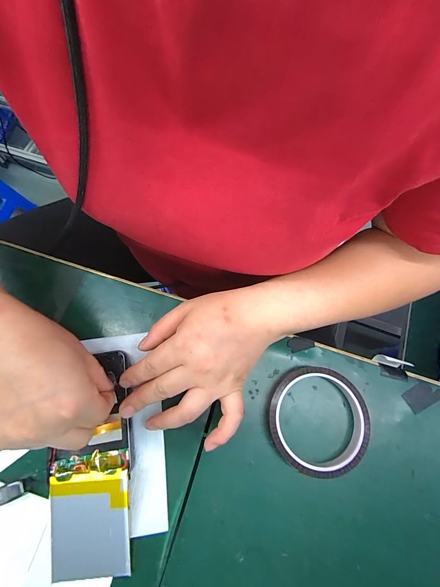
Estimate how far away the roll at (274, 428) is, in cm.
25.5
